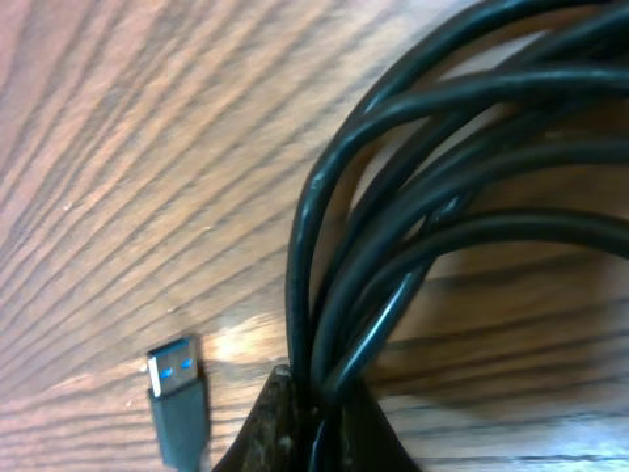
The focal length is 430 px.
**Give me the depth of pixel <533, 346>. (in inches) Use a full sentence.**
The estimated depth of pixel <533, 346> from the camera is 3.3 inches.

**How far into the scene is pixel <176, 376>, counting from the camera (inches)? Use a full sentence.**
Pixel <176, 376> is at a depth of 5.0 inches.

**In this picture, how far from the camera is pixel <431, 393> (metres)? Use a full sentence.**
The distance from the camera to pixel <431, 393> is 0.098 metres.

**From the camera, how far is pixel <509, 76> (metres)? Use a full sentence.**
The distance from the camera to pixel <509, 76> is 0.067 metres.

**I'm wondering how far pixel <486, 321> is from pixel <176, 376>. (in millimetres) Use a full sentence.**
The actual distance between pixel <176, 376> and pixel <486, 321> is close to 90 millimetres.

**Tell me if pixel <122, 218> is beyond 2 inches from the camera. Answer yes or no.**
yes

